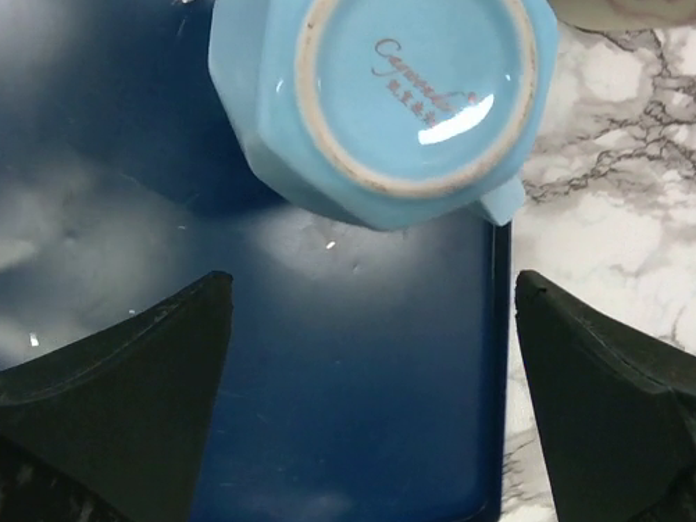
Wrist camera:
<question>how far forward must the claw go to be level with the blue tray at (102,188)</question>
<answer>0.050 meters</answer>
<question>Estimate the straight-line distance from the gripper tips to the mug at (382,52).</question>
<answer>0.070 meters</answer>
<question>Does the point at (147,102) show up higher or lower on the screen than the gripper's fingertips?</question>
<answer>higher</answer>
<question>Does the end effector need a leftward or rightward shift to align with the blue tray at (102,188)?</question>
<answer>left</answer>
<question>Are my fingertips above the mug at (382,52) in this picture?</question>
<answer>no</answer>
